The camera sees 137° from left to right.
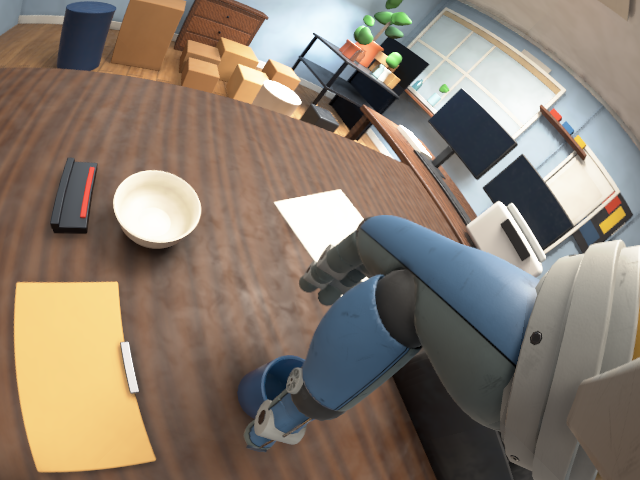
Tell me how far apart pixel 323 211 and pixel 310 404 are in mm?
522

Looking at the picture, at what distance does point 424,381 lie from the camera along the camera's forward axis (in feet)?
1.32

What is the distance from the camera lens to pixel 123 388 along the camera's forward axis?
0.669 feet

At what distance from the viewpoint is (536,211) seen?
4.533ft

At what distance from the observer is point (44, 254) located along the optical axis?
0.700 feet

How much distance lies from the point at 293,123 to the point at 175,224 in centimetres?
60.6

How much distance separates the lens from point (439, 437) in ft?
1.19

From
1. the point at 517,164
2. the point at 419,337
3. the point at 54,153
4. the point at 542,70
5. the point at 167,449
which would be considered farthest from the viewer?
the point at 542,70

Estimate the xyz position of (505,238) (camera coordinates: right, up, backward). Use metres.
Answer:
(1.013, 0.008, -1.219)

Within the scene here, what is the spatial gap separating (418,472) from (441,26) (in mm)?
4714

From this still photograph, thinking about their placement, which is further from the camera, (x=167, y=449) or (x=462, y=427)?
(x=462, y=427)

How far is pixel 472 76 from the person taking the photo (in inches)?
103.80

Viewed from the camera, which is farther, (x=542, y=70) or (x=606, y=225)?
(x=542, y=70)

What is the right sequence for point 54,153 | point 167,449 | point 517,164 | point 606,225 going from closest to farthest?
point 167,449
point 54,153
point 517,164
point 606,225

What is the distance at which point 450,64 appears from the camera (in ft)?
9.32

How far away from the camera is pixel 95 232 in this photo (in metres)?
0.28

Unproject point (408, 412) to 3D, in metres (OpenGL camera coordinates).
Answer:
(0.169, -0.329, -0.417)

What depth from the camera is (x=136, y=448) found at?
0.17 m

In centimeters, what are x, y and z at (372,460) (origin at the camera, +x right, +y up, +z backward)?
(8.4, -35.5, -32.2)

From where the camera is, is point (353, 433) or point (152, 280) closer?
point (152, 280)

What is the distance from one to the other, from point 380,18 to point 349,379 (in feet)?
13.12

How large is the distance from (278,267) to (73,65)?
2.38 metres

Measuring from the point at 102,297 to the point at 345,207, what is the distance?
1.906 ft
